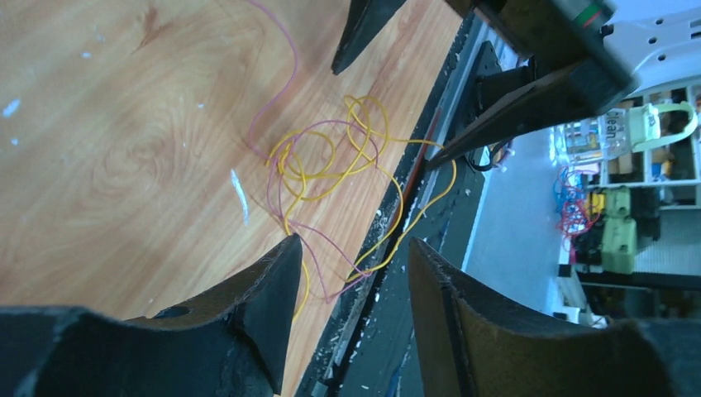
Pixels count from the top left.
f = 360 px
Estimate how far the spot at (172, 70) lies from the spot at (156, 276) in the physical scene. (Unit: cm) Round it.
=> roughly 11 centimetres
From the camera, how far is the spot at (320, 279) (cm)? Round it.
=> roughly 26 centimetres
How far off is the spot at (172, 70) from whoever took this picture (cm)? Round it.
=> roughly 19 centimetres
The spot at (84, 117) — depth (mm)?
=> roughly 160 millimetres
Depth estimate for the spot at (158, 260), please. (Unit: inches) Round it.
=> roughly 7 inches
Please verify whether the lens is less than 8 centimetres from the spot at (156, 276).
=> no
